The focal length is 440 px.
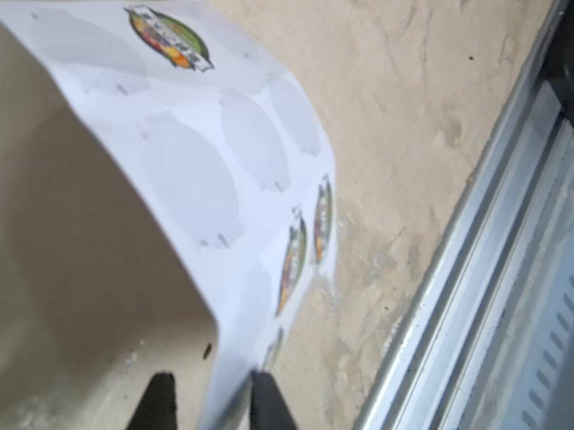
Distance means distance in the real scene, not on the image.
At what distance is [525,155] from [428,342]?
107mm

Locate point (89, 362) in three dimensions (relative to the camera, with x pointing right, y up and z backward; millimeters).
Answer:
(-54, -37, -117)

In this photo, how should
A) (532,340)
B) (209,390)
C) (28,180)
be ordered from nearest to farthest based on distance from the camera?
1. (209,390)
2. (28,180)
3. (532,340)

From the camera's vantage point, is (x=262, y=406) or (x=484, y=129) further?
(x=484, y=129)

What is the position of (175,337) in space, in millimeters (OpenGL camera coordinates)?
(-34, -33, -133)

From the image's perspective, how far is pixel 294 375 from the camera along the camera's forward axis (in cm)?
16.5

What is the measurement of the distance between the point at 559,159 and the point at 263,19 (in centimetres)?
20.4

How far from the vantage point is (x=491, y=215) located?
234 mm

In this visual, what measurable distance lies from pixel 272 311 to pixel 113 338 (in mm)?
52

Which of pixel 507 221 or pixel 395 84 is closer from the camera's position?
pixel 395 84

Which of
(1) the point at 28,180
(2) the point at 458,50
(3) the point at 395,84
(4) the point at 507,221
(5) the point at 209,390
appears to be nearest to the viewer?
(5) the point at 209,390

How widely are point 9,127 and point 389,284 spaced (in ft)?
0.492

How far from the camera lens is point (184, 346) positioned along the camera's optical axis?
0.135 meters

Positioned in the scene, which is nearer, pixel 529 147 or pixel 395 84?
pixel 395 84

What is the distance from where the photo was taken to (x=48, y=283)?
0.108m

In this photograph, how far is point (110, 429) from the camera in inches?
4.88

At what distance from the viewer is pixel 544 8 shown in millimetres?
245

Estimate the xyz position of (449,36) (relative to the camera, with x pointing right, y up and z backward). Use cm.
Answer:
(7.0, 7.4, -19.9)

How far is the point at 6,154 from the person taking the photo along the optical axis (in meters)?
0.097

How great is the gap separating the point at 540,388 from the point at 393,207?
0.154 meters

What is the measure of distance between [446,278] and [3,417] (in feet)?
0.603

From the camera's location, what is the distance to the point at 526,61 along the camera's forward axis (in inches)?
9.40

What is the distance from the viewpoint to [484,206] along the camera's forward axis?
23.5 centimetres
